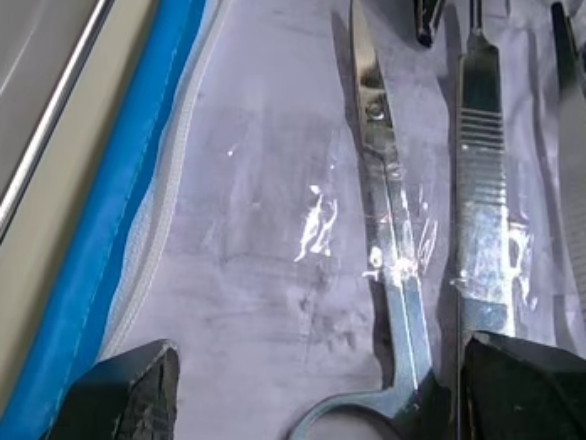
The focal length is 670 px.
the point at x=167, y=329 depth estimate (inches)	4.3
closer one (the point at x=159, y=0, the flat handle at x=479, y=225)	flat handle at x=479, y=225
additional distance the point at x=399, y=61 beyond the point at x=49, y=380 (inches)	1.7
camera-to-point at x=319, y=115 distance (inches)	5.4
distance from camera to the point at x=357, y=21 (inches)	5.9
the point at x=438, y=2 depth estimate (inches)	5.8
